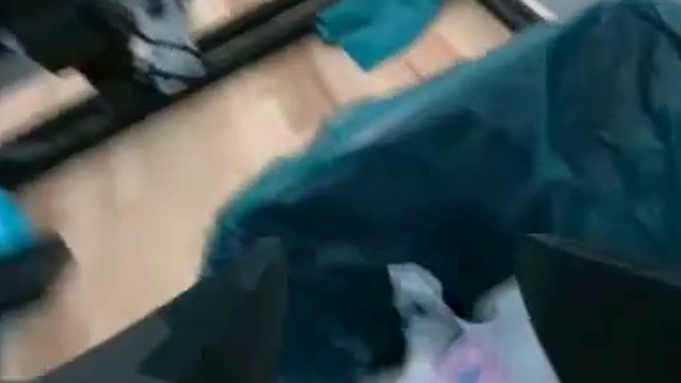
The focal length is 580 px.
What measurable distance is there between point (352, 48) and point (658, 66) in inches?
16.11

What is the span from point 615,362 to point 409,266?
152mm

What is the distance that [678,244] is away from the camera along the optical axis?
0.207m

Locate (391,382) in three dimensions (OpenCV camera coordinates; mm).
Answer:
(18, 68, 211)

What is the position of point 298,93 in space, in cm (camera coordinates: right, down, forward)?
(-4.2, -9.9, 57.6)

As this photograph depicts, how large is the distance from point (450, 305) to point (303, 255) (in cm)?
6.8

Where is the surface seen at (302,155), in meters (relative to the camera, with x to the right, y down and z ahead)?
(-0.013, -0.013, 0.204)

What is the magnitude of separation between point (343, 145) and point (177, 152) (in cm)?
41.0

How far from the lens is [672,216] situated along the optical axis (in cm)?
20.6

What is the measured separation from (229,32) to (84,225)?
0.851ft

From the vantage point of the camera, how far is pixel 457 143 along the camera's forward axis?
0.681 feet

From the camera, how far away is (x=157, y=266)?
0.501 metres

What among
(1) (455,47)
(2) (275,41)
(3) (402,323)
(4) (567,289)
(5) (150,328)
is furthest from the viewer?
(2) (275,41)

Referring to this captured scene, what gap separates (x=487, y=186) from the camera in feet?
0.716

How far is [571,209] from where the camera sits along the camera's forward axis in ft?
0.715

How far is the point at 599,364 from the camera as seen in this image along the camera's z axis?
0.085m

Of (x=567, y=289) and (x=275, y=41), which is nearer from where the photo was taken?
(x=567, y=289)

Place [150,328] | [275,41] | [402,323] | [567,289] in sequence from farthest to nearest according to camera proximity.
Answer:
[275,41] > [402,323] > [567,289] > [150,328]

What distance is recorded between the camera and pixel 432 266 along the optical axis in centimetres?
23.6

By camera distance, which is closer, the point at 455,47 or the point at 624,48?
the point at 624,48

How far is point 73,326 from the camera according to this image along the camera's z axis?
491mm

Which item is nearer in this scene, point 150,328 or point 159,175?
point 150,328
